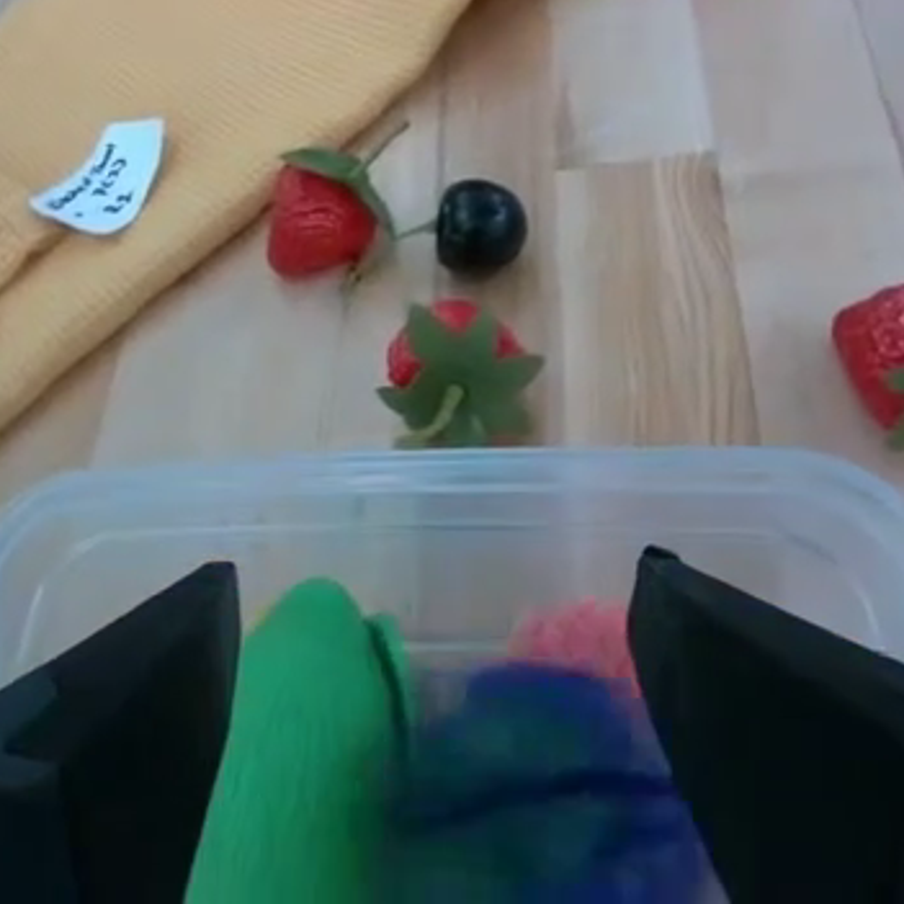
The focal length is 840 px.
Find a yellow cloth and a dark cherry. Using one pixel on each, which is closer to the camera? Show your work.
Yellow cloth: pixel (11, 212), depth ≈ 28.0 cm
Dark cherry: pixel (477, 225), depth ≈ 21.9 cm
Comparison: 21.9 < 28.0
Answer: dark cherry
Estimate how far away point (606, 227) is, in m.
0.230
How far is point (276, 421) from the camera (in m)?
0.229
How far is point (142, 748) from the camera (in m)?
0.072
